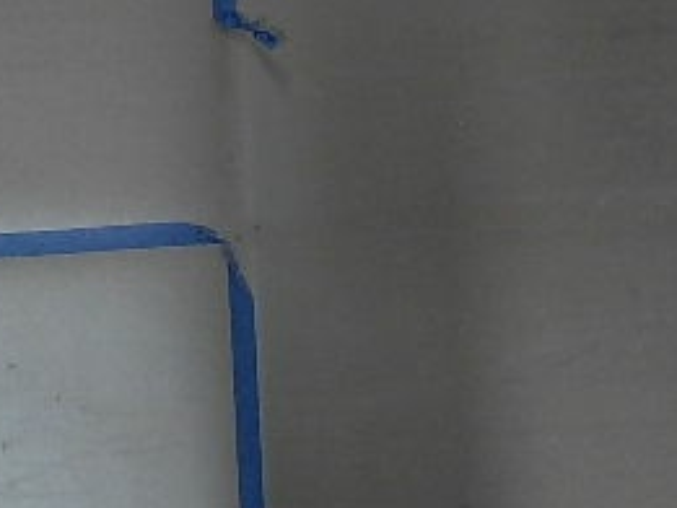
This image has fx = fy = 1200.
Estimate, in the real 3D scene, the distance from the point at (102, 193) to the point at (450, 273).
14.6 centimeters

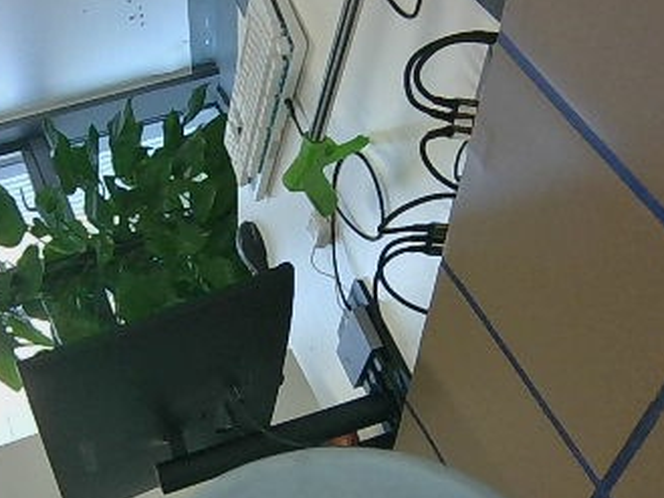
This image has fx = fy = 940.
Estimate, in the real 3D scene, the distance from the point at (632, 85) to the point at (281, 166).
90.8 centimeters

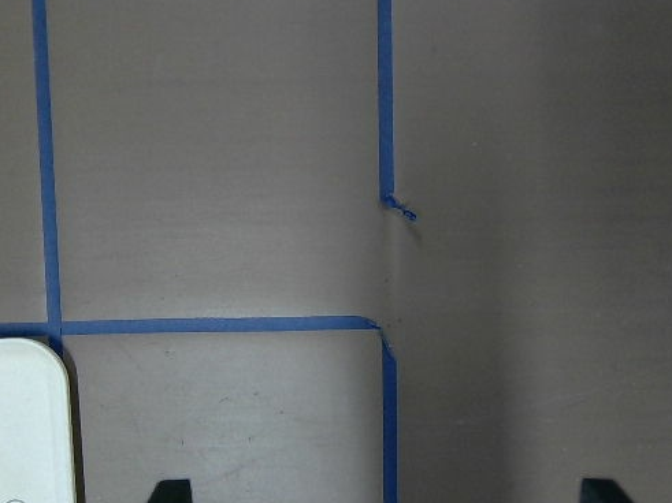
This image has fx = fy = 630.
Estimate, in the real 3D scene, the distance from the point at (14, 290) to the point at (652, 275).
45.4 centimeters

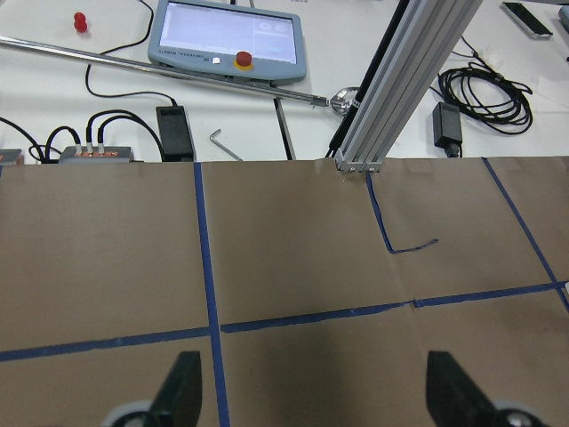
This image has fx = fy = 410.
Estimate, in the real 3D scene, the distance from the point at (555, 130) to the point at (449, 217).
52.2 centimeters

